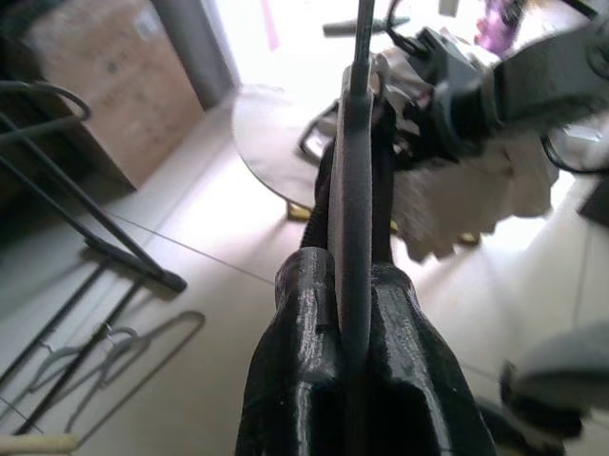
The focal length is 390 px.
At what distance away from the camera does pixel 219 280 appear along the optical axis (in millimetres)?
1005

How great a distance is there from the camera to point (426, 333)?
0.219 feet

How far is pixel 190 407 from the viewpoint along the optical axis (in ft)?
2.807

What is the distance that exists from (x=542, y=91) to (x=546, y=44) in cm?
2.9

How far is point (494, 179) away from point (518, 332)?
47.8 centimetres

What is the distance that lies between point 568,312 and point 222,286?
0.820 metres

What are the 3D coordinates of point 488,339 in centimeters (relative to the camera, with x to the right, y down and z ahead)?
(40.6, 25.0, 85.9)

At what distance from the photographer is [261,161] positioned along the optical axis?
645 mm

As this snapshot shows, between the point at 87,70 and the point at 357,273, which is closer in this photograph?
the point at 357,273

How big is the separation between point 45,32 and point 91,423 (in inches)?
35.30

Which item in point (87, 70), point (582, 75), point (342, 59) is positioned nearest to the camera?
point (582, 75)

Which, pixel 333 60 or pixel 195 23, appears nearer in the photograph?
pixel 333 60

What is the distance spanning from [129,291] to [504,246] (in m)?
0.975

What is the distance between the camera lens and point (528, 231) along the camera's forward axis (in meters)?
0.987

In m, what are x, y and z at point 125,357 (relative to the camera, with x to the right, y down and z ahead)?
(-0.439, 0.314, 0.927)

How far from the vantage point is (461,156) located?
0.998ft

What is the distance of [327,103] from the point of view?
2.292 ft

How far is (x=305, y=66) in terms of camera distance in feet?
2.547

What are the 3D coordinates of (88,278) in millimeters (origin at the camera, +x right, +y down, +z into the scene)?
(-595, 138, 1043)

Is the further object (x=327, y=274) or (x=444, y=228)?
(x=444, y=228)

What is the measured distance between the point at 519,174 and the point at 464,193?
0.289 ft

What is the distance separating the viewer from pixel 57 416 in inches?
34.57

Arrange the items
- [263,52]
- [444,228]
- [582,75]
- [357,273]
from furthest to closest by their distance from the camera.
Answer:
[263,52] > [444,228] > [582,75] > [357,273]
